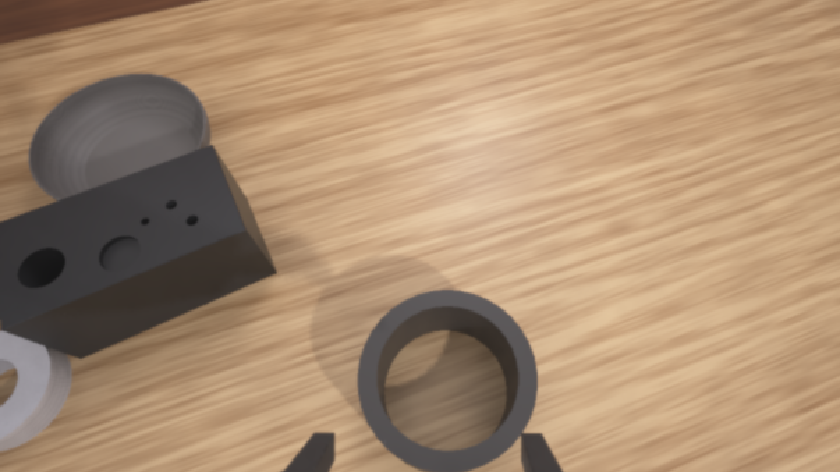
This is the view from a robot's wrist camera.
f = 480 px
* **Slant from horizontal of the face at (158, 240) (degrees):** 0°
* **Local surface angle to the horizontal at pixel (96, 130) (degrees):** 36°
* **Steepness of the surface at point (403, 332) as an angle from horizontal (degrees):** 89°
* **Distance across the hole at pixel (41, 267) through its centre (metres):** 0.024 meters
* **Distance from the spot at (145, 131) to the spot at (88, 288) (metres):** 0.174 meters
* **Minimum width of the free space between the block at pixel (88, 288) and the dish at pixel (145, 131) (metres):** 0.008 meters
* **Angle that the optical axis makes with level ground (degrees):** 62°
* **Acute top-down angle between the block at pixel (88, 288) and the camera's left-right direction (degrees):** 27°
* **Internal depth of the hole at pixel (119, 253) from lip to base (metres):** 0.004 meters
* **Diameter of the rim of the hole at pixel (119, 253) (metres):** 0.022 meters
